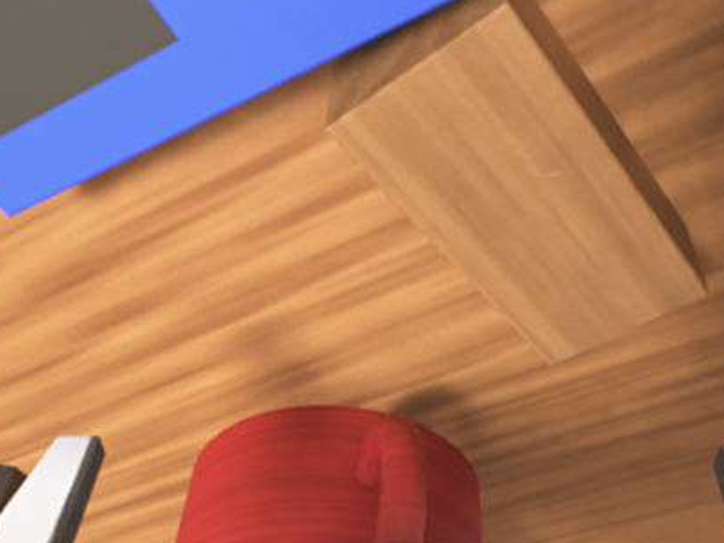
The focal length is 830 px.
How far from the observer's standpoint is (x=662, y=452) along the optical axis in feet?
0.771

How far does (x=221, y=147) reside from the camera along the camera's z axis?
0.575 feet

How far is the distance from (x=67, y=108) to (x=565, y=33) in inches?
3.50

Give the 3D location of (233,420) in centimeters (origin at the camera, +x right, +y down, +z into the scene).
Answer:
(-3.6, 4.2, 23.6)

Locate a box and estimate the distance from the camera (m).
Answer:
(131,8), 0.132 m

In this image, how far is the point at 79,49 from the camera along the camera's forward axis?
0.137 meters

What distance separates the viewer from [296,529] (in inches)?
7.89

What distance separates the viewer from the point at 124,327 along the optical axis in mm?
213

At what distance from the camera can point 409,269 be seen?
0.194 metres

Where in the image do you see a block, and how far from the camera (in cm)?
[515, 169], 14.6 cm

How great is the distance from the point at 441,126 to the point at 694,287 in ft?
0.206

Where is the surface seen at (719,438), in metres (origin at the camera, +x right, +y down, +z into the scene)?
(0.102, 0.047, 0.229)

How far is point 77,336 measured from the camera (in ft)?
0.710

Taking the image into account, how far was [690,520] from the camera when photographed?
0.847 feet
